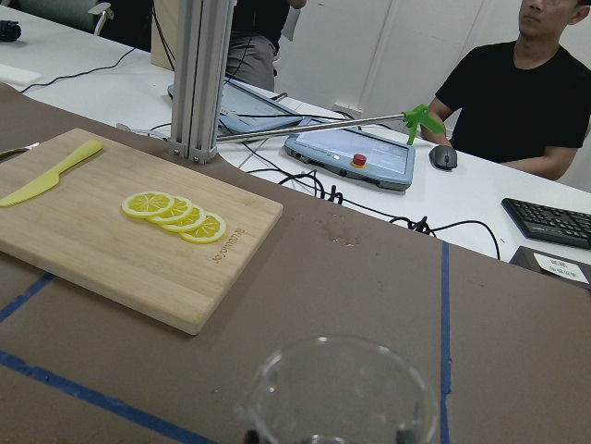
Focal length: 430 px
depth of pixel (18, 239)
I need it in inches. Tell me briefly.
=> 16.6 inches or so.
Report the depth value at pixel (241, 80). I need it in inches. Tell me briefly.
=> The depth is 56.4 inches.
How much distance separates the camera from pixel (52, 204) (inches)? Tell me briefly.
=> The camera is 18.7 inches from pixel (52, 204).
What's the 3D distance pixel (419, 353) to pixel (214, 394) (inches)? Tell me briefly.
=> Best guess: 8.4 inches.
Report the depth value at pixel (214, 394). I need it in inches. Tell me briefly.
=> Estimated at 14.0 inches.
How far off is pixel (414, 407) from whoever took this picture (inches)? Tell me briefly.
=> The depth is 15.2 inches.
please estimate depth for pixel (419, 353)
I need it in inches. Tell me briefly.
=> Pixel (419, 353) sits about 17.4 inches away.
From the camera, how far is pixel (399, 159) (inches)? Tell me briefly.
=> Around 40.1 inches.
